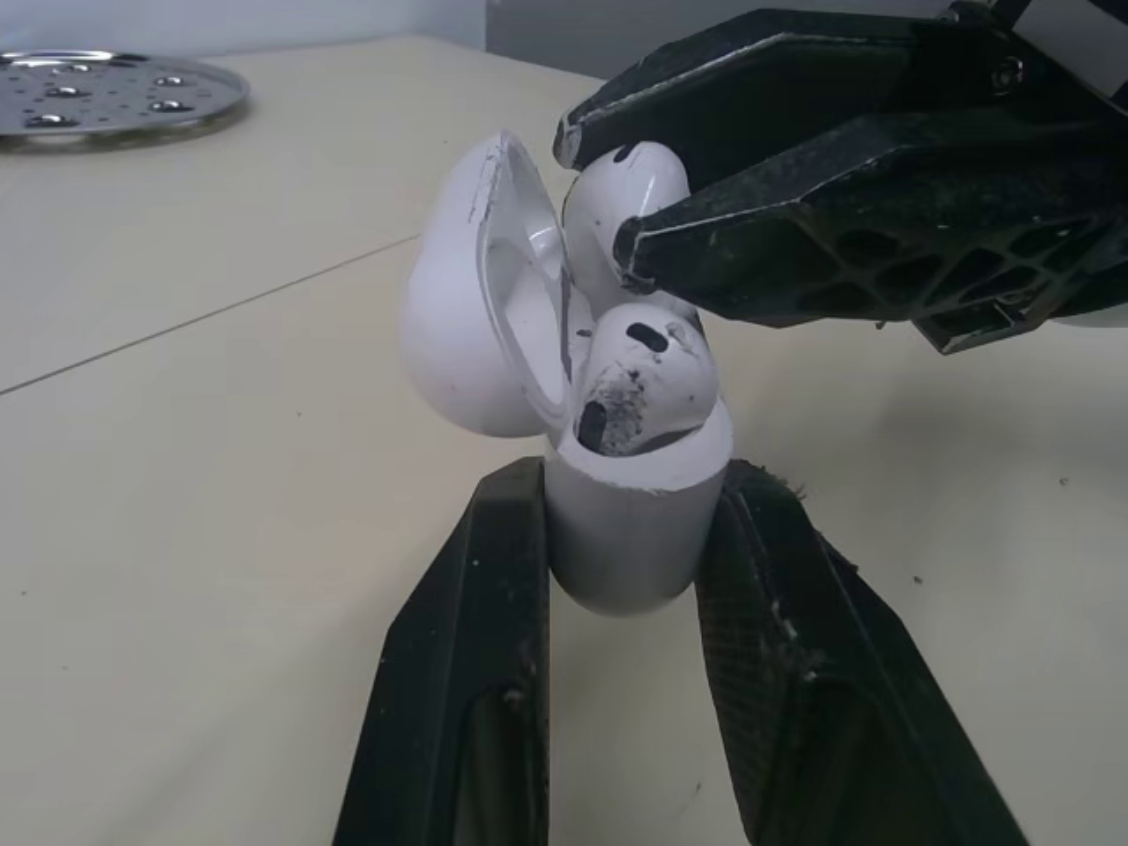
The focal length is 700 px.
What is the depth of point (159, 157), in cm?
36.3
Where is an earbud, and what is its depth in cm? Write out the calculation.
Position in the image: (647, 388)
Edge pixels: (633, 453), (668, 312)
Apparent size = sqrt((668 - 633)**2 + (453 - 312)**2) = 145 px
Physical size ~ 1.5 cm
Depth = focal length * physical size / apparent size = 700 * 1.5 / 145 = 7.2 cm
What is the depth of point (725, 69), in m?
0.093
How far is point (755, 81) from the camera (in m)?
0.095
